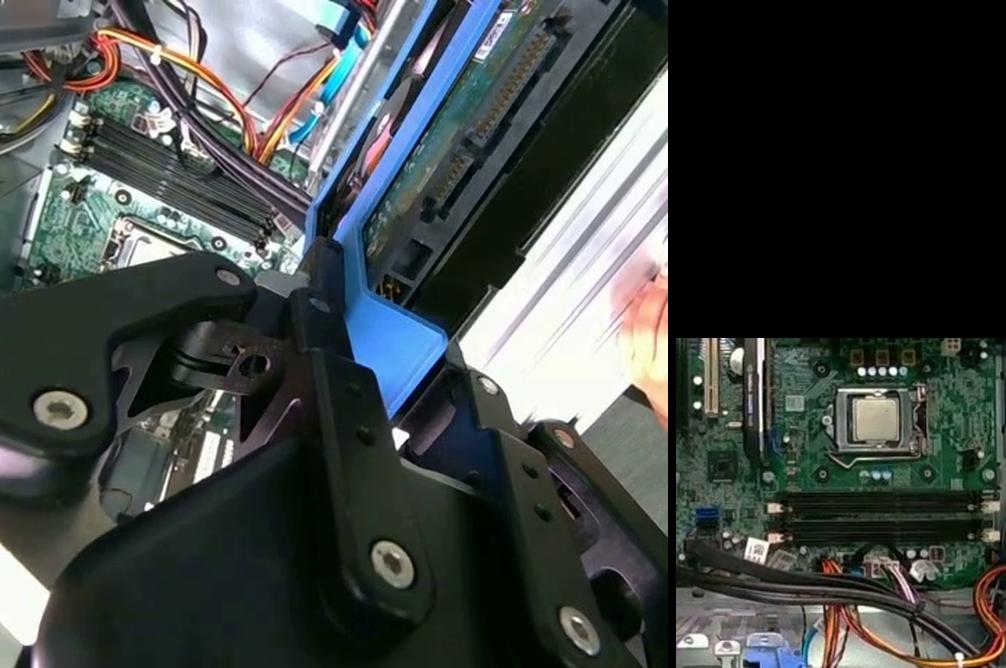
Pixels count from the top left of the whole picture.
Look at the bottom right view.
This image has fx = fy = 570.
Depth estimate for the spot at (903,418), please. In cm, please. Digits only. 42.4
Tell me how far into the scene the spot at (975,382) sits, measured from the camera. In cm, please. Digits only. 43.9
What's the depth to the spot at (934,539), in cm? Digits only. 42.0
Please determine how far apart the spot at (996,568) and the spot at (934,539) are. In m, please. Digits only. 0.047
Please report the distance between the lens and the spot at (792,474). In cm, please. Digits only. 41.5
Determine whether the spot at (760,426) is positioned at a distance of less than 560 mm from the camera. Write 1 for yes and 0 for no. 1
